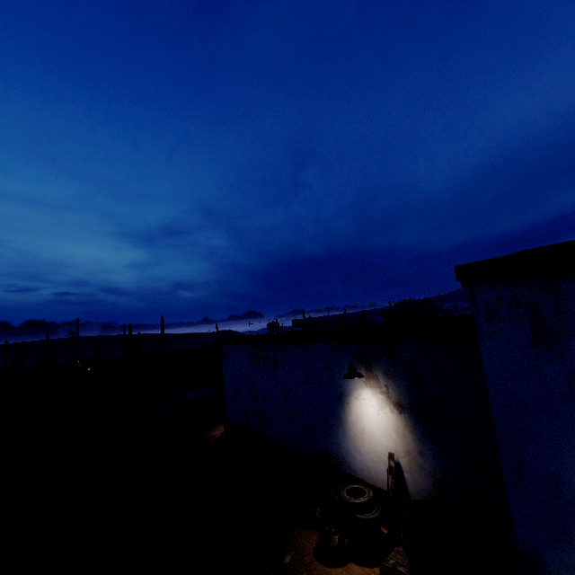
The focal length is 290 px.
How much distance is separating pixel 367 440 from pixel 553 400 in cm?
450

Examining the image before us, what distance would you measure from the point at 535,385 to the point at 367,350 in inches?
146

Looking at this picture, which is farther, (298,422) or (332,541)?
(298,422)

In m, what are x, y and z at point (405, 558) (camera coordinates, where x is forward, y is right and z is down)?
(5.43, 2.23, 5.12)

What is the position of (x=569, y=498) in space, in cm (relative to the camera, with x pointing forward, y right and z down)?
(276, 270, 202)

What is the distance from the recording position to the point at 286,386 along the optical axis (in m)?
9.08

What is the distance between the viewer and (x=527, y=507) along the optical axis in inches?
118

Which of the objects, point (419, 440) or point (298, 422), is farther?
point (298, 422)

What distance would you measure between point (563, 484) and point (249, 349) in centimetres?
916

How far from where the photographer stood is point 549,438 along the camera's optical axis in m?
2.87

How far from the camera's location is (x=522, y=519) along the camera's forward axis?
3047mm

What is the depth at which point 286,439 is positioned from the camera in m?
9.08

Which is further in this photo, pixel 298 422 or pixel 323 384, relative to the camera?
pixel 298 422

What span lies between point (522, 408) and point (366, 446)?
4.35 meters

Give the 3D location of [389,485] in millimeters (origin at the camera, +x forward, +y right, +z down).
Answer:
(5895, 2091, 4062)

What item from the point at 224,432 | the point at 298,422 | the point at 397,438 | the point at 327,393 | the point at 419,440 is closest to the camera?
the point at 419,440

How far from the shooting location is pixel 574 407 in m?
2.73

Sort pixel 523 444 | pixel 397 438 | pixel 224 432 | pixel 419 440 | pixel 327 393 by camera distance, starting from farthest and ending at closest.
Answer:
pixel 224 432 > pixel 327 393 > pixel 397 438 > pixel 419 440 > pixel 523 444

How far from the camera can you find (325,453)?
25.2 feet

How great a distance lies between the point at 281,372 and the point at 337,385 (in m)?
2.44

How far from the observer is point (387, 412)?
6.16 metres

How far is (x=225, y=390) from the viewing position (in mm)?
12609

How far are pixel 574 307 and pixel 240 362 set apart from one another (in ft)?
33.9
